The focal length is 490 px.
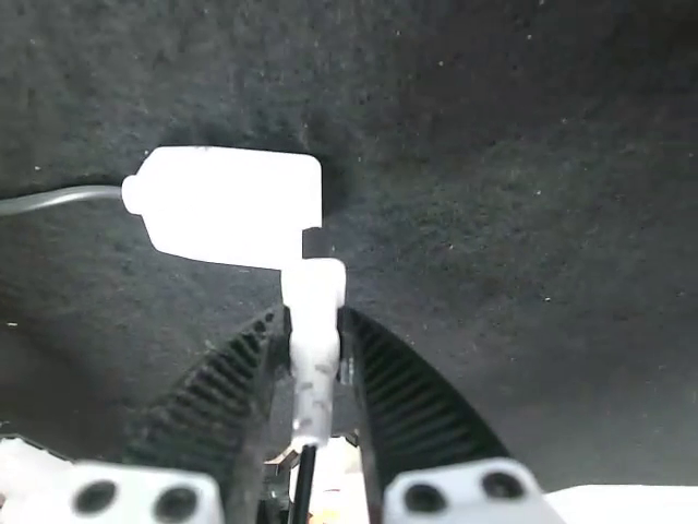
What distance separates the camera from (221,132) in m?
0.136

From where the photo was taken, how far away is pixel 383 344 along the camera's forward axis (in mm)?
115

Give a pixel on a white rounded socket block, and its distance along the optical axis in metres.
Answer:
(229, 207), 0.128 metres

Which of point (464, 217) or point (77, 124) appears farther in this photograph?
point (464, 217)

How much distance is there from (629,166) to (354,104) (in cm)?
8.1

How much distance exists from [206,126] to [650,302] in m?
0.164

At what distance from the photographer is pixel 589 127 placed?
0.133m

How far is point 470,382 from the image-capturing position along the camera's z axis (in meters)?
0.221

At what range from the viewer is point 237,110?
0.431ft

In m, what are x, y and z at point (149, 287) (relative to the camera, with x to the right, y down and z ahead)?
(-0.070, 0.012, 0.181)

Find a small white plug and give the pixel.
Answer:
(315, 287)

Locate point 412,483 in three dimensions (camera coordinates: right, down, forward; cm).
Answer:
(1.1, 3.5, 7.7)

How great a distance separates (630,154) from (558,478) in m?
0.225

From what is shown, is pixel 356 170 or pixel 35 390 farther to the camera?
pixel 35 390

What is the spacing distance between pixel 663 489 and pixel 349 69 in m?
0.323

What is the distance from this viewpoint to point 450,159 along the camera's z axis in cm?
14.1

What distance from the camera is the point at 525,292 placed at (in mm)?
178

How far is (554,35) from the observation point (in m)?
0.117
